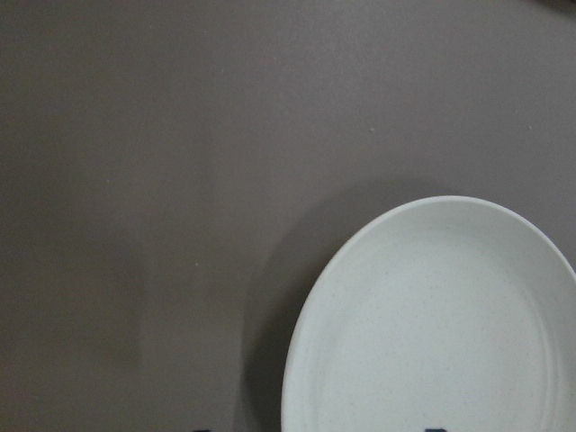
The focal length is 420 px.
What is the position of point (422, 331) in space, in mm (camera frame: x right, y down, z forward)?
(77, 65, 240)

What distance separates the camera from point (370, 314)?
0.230 metres

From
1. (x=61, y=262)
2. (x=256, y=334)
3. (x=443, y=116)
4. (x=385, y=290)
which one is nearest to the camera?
(x=61, y=262)

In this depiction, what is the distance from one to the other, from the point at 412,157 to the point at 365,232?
2.74 inches

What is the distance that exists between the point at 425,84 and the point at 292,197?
0.115 m

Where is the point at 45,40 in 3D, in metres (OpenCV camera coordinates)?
(-0.114, -0.083, 0.195)

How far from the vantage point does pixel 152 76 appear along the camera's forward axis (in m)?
0.210

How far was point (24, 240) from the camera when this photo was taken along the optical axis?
0.607 feet

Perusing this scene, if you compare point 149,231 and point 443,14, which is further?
point 443,14

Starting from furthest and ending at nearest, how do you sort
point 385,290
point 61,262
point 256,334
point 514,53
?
1. point 514,53
2. point 385,290
3. point 256,334
4. point 61,262

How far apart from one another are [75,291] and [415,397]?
186mm

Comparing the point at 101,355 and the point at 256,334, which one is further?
the point at 256,334

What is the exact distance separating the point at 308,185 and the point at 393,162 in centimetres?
5.7

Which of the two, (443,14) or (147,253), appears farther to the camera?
(443,14)

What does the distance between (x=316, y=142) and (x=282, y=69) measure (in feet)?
0.145

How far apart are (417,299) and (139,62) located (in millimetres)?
196

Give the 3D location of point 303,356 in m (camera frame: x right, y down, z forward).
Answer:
(0.008, 0.068, 0.206)

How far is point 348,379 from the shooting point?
22.1 cm

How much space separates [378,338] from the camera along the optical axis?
230 millimetres

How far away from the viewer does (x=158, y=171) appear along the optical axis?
0.206 m

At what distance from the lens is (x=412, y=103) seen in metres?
0.256

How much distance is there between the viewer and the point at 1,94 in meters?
0.188

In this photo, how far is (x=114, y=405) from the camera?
19.0cm
